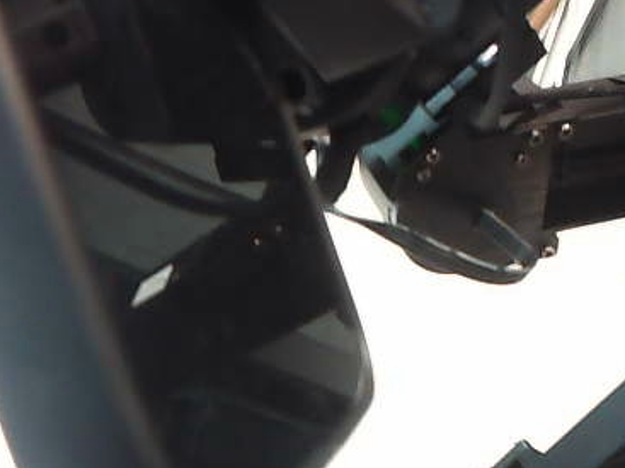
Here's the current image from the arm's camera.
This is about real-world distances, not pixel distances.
Query: Between point (349, 41) and point (368, 4), what's the distance? Tell me briefly.
Result: Straight-line distance, point (349, 41) to point (368, 4): 0.009m.
Query: If you measured straight from point (556, 193) to point (390, 194) with a ruler, what would you get? Answer in a sentence.
Result: As the crow flies, point (556, 193) to point (390, 194) is 0.073m.
Query: Point (460, 225) is how far from the camera? Answer in a sentence.
Result: Along the camera's viewing axis, point (460, 225) is 0.320m out.
